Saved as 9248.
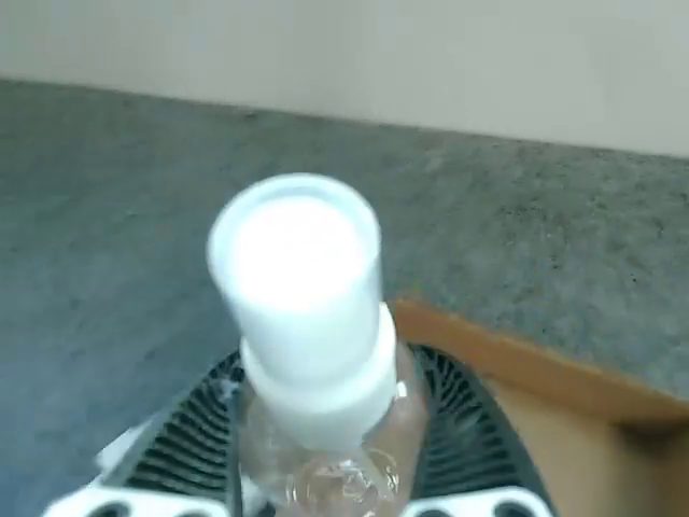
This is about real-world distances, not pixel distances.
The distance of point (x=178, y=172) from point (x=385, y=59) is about 17.1 cm.
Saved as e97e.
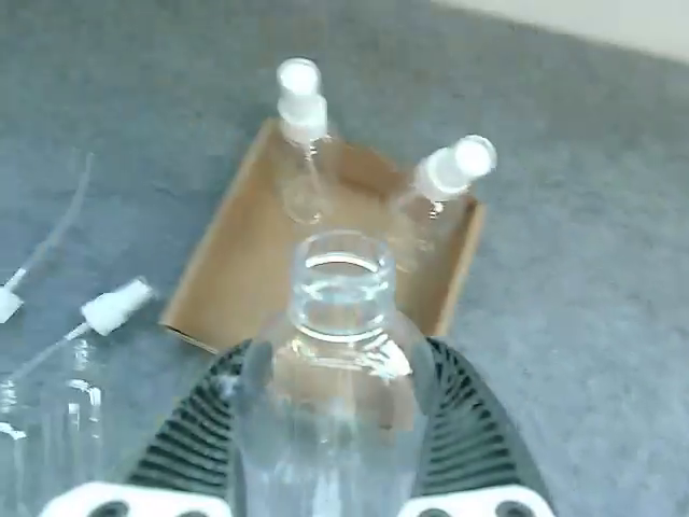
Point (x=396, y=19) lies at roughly 39.9 cm from the camera.
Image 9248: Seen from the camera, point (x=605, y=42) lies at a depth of 28.6 cm.
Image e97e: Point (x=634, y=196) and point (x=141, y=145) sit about 36.8 cm from each other.
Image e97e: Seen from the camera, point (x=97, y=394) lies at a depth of 30.0 cm.
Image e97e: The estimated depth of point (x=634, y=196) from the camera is 36.9 cm.
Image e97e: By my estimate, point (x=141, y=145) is 35.2 cm from the camera.
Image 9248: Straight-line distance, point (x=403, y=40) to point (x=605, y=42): 12.2 cm.
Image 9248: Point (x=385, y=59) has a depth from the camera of 33.3 cm.
